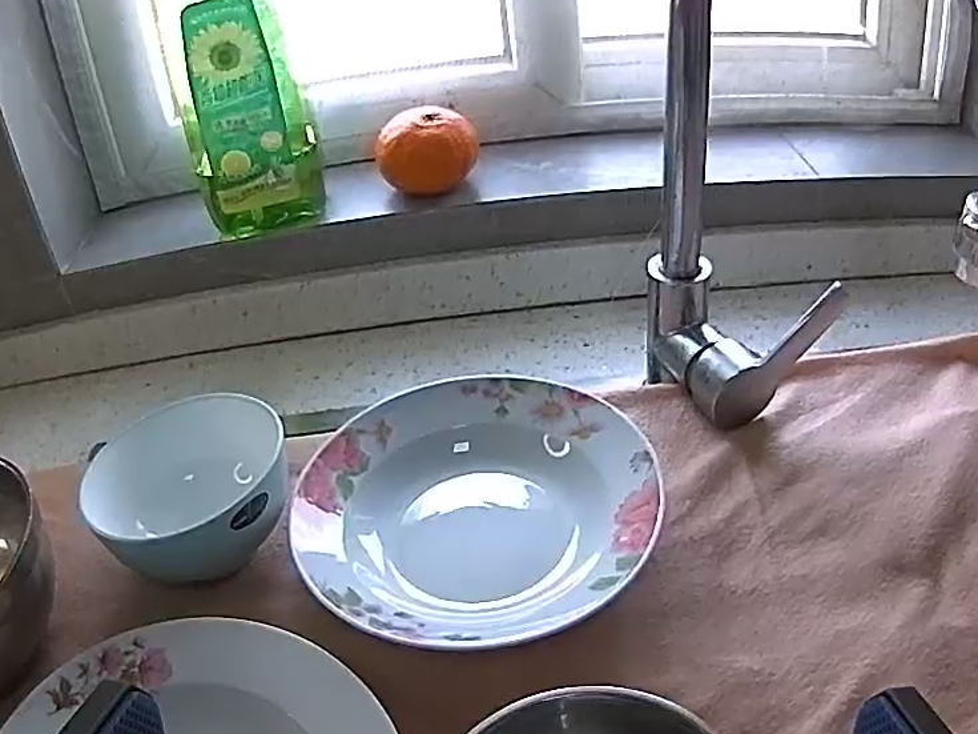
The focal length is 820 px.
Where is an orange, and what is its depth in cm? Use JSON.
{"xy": [422, 148], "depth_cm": 55.2}
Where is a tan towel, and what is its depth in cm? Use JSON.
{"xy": [954, 521], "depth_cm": 37.7}
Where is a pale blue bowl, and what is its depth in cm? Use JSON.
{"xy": [185, 490], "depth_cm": 40.8}
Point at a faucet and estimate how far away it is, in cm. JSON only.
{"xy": [733, 382], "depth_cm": 42.4}
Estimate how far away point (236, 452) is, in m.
0.41
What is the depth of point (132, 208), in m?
0.64
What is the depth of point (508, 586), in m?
0.38
